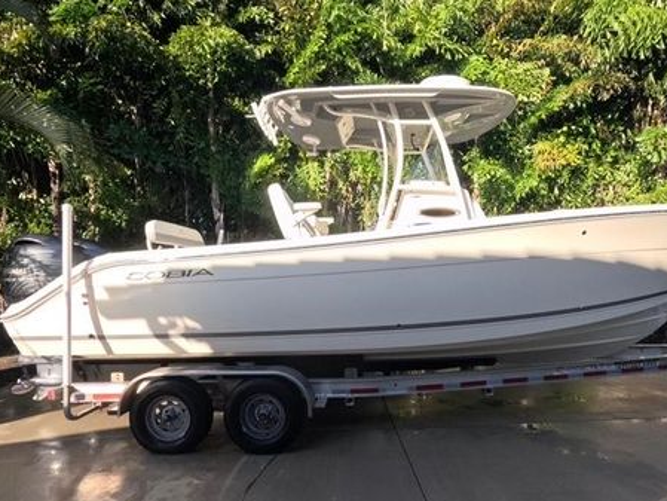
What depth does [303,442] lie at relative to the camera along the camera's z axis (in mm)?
6066

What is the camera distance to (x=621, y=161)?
10229 millimetres

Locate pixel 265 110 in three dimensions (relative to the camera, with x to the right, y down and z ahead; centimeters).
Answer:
(-63, -129, 677)

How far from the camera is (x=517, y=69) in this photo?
9.74 metres

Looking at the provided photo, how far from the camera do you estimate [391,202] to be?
20.6ft

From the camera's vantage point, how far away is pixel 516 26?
10896 millimetres

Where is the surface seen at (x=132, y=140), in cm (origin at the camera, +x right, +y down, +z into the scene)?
(-285, -157, 1057)

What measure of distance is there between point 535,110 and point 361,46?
8.32 feet

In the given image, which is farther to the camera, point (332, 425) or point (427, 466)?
point (332, 425)

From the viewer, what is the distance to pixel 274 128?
23.8 feet

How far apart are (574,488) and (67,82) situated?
8.78m

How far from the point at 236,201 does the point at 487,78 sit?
3.94 meters

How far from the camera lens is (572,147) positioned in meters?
9.99

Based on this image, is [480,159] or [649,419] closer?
[649,419]

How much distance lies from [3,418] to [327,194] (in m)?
4.98

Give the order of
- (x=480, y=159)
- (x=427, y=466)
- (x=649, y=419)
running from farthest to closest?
(x=480, y=159), (x=649, y=419), (x=427, y=466)

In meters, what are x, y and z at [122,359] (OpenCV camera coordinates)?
(-1.74, 0.90, 6.14)

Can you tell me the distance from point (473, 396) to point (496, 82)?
14.4 ft

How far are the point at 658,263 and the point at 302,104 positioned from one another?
329cm

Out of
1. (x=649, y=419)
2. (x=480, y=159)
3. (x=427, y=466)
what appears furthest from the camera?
(x=480, y=159)

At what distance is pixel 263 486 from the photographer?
4962mm

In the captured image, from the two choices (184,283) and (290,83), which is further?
(290,83)

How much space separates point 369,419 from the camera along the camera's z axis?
6.75m
